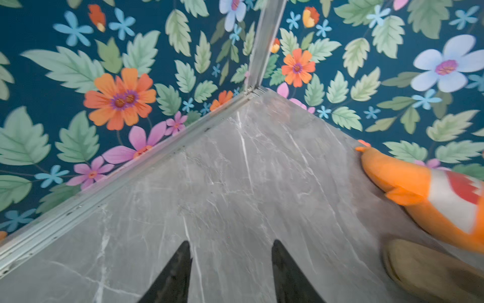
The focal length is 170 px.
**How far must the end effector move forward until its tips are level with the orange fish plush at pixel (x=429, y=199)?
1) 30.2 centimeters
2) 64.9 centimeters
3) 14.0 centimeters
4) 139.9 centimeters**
3

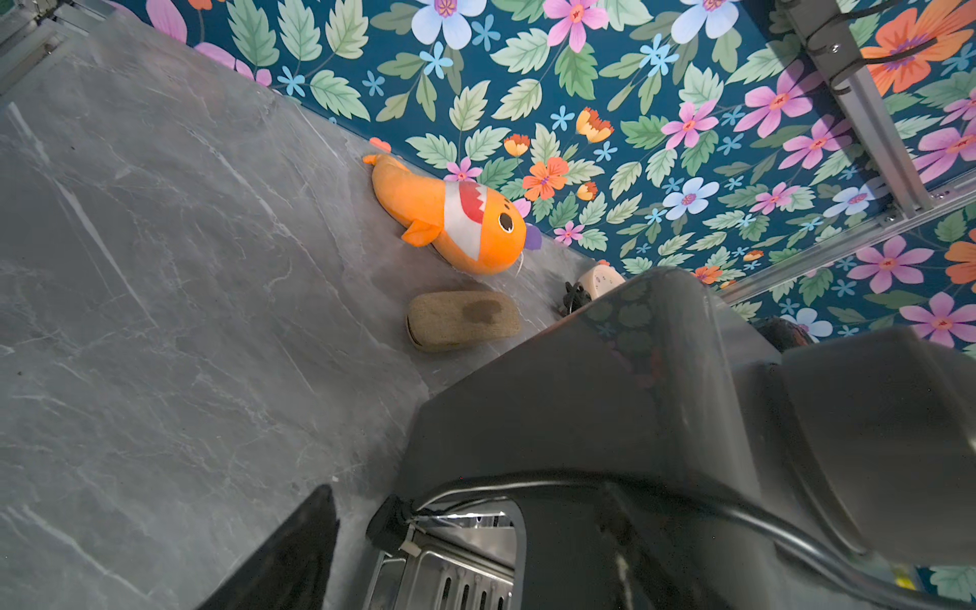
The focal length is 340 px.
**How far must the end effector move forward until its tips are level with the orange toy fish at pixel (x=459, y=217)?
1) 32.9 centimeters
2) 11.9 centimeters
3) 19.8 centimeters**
1

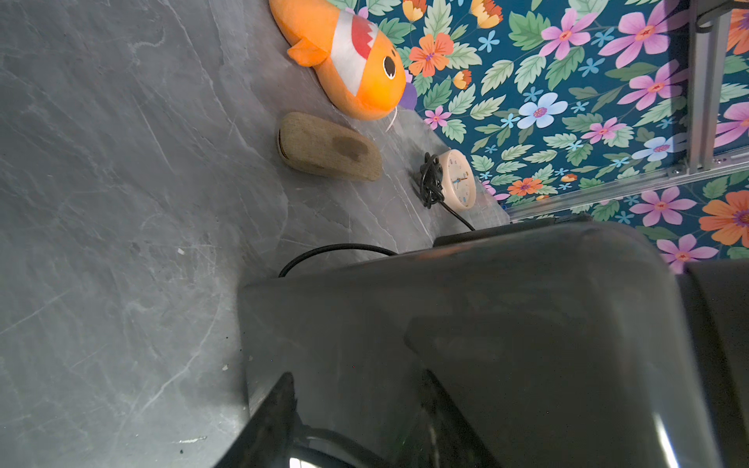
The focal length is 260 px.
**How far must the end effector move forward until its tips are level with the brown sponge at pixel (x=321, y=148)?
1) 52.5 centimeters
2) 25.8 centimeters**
2

